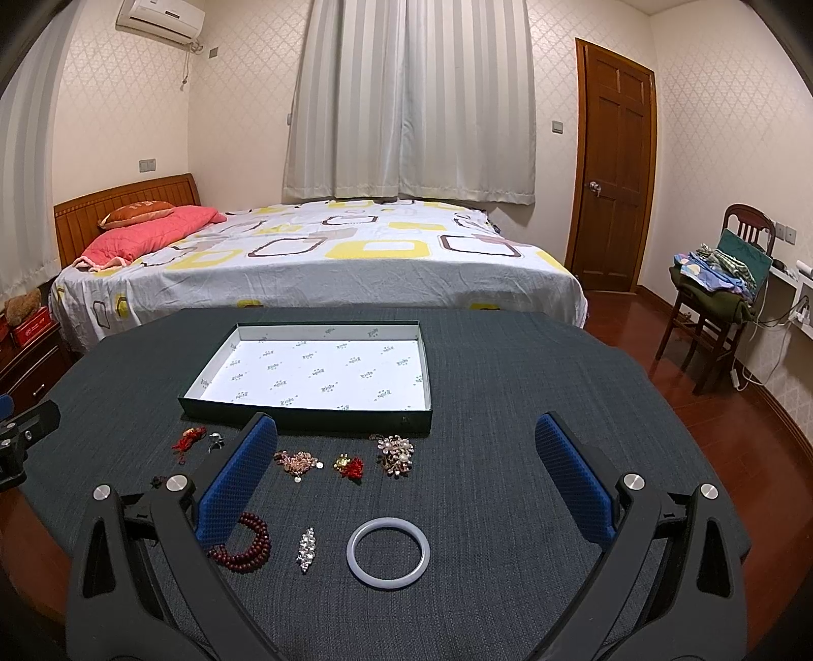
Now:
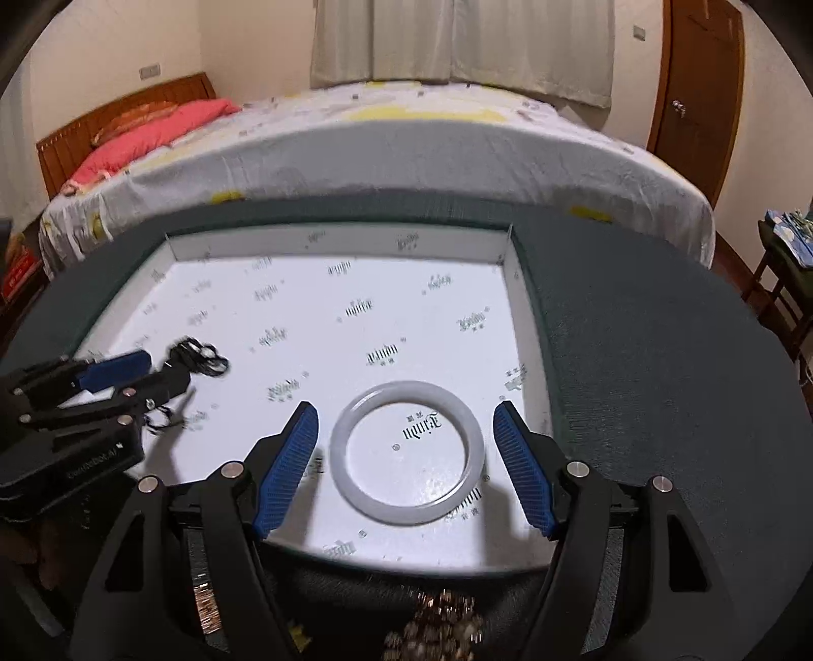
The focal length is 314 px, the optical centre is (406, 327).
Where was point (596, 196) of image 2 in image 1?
[486, 294]
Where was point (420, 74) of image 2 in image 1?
[373, 193]
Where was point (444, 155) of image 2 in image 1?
[390, 282]
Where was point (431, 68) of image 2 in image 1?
[382, 188]
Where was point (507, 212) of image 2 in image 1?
[427, 314]
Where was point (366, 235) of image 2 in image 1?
[353, 330]
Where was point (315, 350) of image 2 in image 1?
[338, 376]
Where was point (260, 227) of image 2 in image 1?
[300, 325]
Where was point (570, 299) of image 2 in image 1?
[451, 352]
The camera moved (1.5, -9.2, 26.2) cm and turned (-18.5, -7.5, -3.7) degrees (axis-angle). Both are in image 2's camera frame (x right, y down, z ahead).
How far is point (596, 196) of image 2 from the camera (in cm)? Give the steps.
Match in image 1: (486, 294)
Lens distortion: too large to triangulate
Depth ~ 34.9 cm
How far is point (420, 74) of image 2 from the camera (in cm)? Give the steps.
Match in image 1: (373, 193)
Lens distortion: too large to triangulate
Depth ~ 122.8 cm
